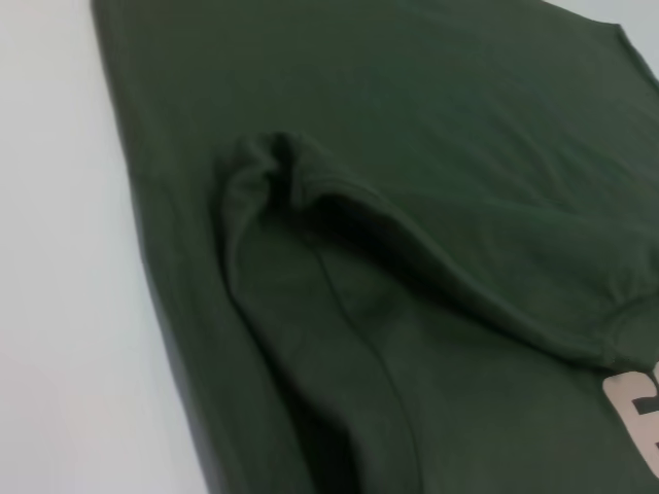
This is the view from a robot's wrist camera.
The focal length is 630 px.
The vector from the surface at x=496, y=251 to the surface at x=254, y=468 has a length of 17 cm.
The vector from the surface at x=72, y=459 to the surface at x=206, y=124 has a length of 14 cm.
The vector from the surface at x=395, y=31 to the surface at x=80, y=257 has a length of 26 cm.
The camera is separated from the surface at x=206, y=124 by 26 cm.
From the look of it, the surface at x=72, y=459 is 16 cm from the camera.
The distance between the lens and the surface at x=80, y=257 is 20 cm.
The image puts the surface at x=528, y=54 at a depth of 47 cm.
